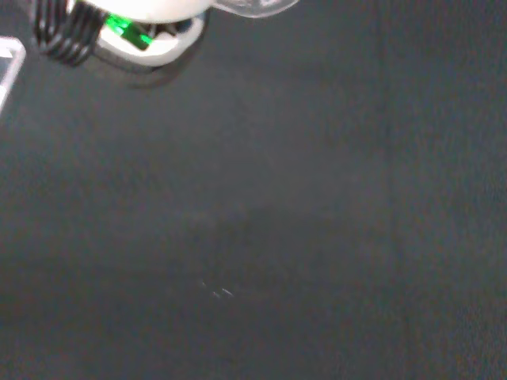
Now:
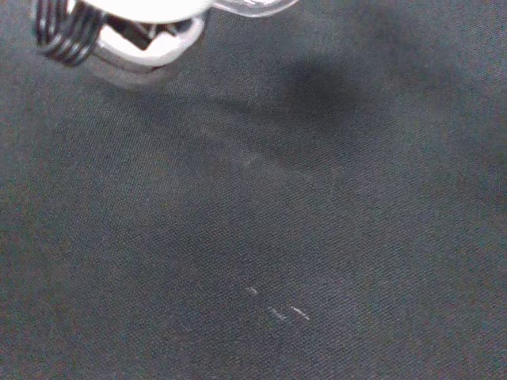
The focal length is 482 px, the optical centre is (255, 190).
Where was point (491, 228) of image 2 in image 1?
[333, 241]
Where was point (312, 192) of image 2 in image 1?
[237, 231]
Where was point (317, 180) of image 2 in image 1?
[239, 224]
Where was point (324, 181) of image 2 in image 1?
[243, 224]
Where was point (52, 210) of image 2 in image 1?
[93, 254]
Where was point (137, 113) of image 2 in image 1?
[135, 195]
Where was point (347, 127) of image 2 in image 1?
[254, 193]
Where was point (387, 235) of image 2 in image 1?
[278, 250]
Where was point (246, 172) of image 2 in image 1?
[200, 223]
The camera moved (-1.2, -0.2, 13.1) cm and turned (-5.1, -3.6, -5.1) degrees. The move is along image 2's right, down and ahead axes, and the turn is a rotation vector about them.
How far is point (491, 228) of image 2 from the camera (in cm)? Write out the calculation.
Match in image 1: (333, 241)
Lens distortion: small
Without the rotation = (333, 241) rotated by (5.1, 3.6, 5.1) degrees = (361, 206)
Disparity in x = 361 - 491 = -130 px
Pixels from centre = 361 - 255 = 106 px
Depth = (focal length * move right - pixels from centre * move ahead) / disparity = (482 * (-1.2) - 106 * 13.1) / (-130) = (-578.4 - 1388.6) / (-130) = -1967 / (-130) = 15.1 cm
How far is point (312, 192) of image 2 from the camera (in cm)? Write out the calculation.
Match in image 1: (237, 231)
Lens distortion: small
Without the rotation = (237, 231) rotated by (5.1, 3.6, 5.1) degrees = (266, 188)
Disparity in x = 266 - 312 = -46 px
Pixels from centre = 266 - 255 = 11 px
Depth = (focal length * move right - pixels from centre * move ahead) / disparity = (482 * (-1.2) - 11 * 13.1) / (-46) = (-578.4 - 144.1) / (-46) = -722.5 / (-46) = 15.7 cm
